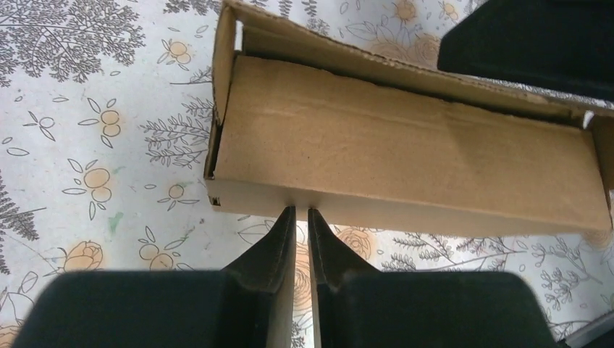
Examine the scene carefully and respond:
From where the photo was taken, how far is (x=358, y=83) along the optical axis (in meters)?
0.13

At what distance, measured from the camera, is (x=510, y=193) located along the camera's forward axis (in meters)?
0.13

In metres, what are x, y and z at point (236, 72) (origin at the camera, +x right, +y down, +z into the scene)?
(-0.027, -0.040, 0.118)

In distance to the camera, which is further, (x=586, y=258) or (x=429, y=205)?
(x=586, y=258)

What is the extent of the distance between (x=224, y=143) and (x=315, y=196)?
0.04 metres

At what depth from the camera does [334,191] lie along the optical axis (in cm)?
11.5

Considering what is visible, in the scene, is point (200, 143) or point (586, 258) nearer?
point (200, 143)

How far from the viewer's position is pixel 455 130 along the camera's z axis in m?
0.13

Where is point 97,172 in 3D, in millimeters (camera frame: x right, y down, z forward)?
(-120, -3, 174)

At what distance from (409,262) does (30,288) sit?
217mm

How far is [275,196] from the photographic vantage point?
125 mm

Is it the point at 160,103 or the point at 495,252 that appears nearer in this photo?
the point at 160,103

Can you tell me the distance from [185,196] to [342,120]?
11.1 centimetres

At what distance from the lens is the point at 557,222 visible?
131 mm

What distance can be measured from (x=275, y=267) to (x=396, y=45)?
223 millimetres

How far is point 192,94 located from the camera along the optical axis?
0.20 meters

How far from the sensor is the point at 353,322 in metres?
0.04
